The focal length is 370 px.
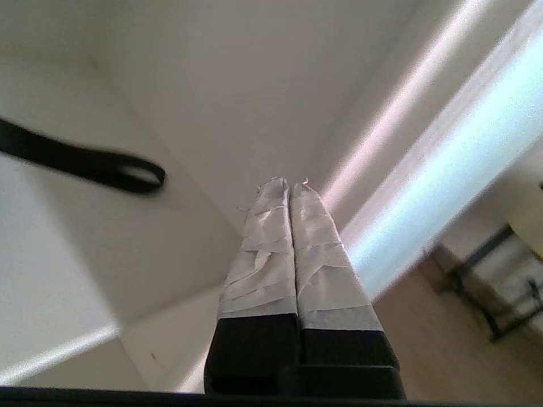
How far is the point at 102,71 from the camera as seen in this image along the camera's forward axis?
57.2 centimetres

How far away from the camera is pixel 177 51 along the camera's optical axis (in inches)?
18.61

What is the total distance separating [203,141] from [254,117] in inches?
3.63

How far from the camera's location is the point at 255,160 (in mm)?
416

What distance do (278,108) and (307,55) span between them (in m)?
0.06

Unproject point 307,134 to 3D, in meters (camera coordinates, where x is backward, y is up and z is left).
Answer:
(-0.363, 0.067, -0.035)

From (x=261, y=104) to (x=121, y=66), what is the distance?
0.29 metres

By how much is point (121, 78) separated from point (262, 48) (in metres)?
0.29

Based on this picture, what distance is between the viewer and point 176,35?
1.539 ft

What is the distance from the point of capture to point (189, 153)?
490mm

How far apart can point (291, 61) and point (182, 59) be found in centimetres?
17.6

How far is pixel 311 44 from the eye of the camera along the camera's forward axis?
0.35 metres

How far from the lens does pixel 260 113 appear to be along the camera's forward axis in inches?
15.85

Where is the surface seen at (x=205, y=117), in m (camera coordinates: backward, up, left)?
(-0.460, 0.108, 0.084)

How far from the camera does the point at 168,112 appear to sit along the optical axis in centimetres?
50.4

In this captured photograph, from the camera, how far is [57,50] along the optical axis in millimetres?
532

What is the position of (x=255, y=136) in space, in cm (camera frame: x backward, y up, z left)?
(-41.1, 7.5, 1.8)
